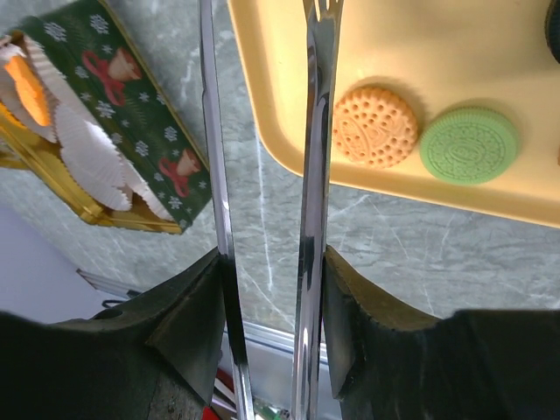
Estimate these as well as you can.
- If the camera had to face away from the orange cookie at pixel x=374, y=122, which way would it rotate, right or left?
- left
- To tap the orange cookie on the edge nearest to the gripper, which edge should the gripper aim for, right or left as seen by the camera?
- left
